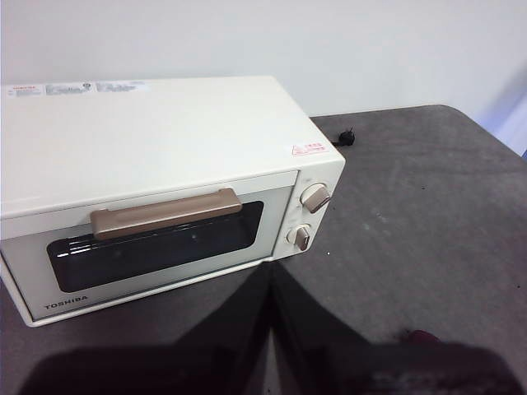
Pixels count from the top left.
**The handle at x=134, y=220 is to the right of the end effector, true?**
No

**how much left or right till im lined up with the red-edged warning sticker at x=310, y=148
[millimeters]**
Close to 46mm right.

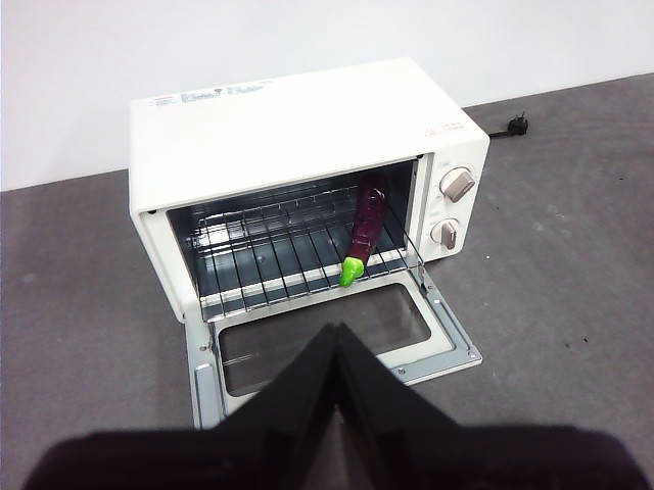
**The oven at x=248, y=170 is to the right of the end effector, true?**
No

**how much left or right till im lined up with the green cap
[millimeters]**
Close to 18mm right.

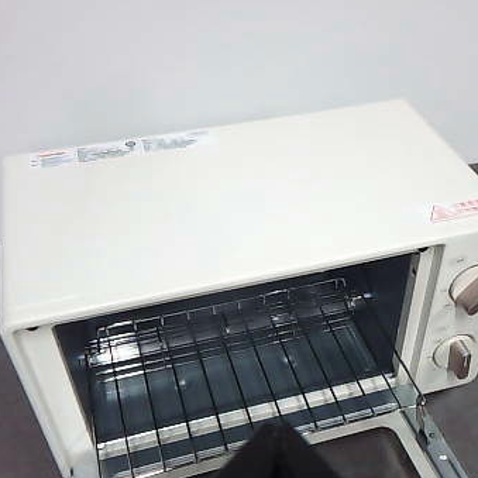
**The oven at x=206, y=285 is to the right of the end effector, true?**
No

**how much left or right till im lined up with the red-edged warning sticker
[millimeters]**
Close to 138mm right.

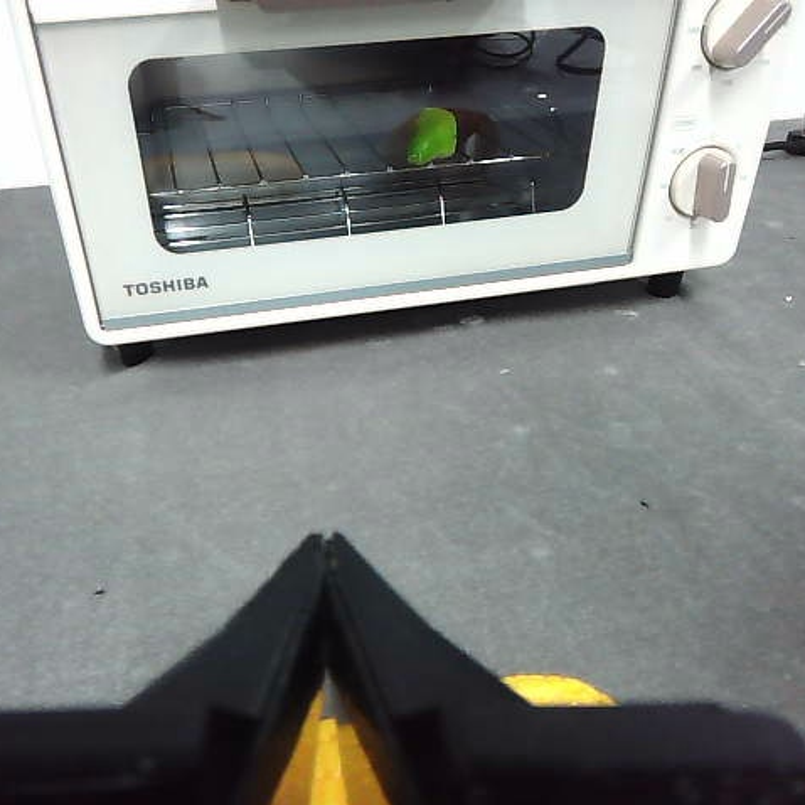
**The oven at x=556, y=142 is to the right of the end effector, true?**
Yes

